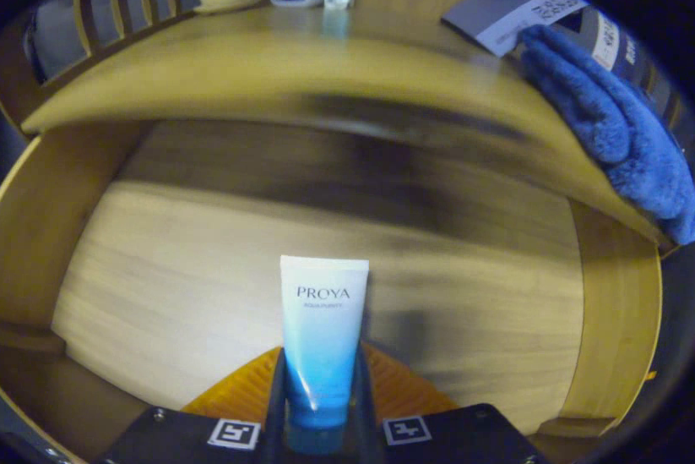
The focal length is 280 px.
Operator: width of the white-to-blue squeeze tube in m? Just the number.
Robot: 0.036
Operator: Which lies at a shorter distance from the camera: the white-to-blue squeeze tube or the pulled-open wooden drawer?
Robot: white-to-blue squeeze tube
